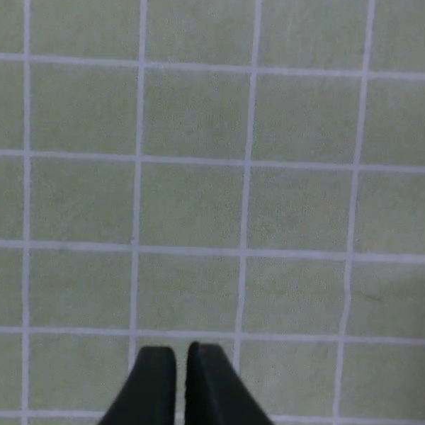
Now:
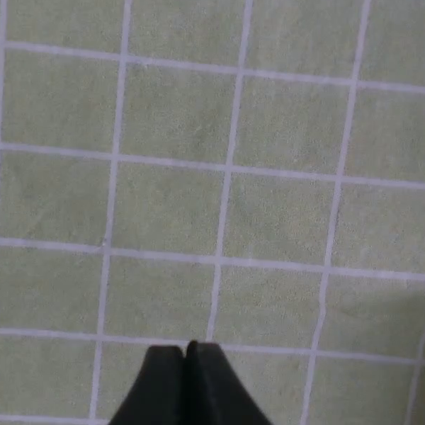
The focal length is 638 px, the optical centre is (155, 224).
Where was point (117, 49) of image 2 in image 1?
[135, 57]
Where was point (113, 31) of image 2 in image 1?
[131, 39]
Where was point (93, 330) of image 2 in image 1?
[126, 325]
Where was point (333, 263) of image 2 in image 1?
[356, 250]
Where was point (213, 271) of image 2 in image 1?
[238, 263]
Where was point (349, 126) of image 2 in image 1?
[363, 116]
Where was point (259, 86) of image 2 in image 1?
[273, 83]
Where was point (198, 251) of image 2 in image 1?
[223, 245]
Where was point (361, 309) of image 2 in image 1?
[386, 293]
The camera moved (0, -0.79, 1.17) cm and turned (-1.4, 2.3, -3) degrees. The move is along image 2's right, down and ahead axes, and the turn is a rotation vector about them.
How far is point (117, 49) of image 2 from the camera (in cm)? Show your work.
Match in image 1: (135, 57)
Lens distortion: small
Without the rotation = (135, 57) rotated by (1.4, -2.3, 3) degrees = (118, 38)
Disparity in y = 38 - 49 = -11 px
Pixels from centre = 38 - 224 = -186 px
Depth = (focal length * move down - pixels from centre * move ahead) / disparity = (638 * (-0.79) - (-186) * 1.17) / (-11) = (-504.02 - (-217.62)) / (-11) = -286.4 / (-11) = 26.0 cm
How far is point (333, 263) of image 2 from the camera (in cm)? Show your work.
Match in image 1: (356, 250)
Lens distortion: small
Without the rotation = (356, 250) rotated by (1.4, -2.3, 3) degrees = (327, 244)
Disparity in y = 244 - 263 = -19 px
Pixels from centre = 244 - 224 = 20 px
Depth = (focal length * move down - pixels from centre * move ahead) / disparity = (638 * (-0.79) - 20 * 1.17) / (-19) = (-504.02 - 23.4) / (-19) = -527.42 / (-19) = 27.8 cm
